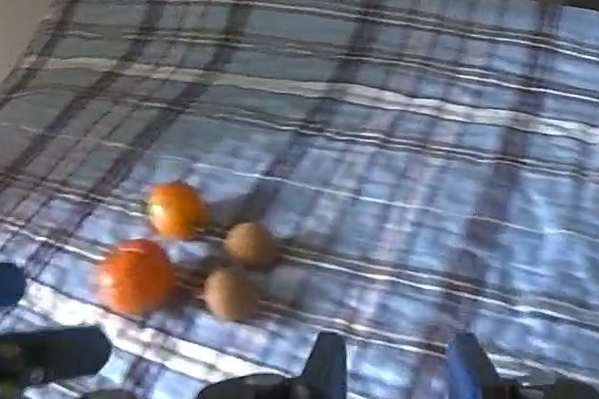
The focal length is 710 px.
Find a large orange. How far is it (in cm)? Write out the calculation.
Location: (135, 277)
Opposite edges: (118, 245), (150, 309)
Size in pixels = √((150 − 118)² + (309 − 245)²) = 72 px
Actual size ≈ 3.5 cm
Depth = focal length × actual size ÷ size in pixels = 710 × 3.5 ÷ 72 = 34.5 cm
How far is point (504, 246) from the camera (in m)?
0.349
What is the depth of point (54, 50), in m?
0.576
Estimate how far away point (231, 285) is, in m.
0.319
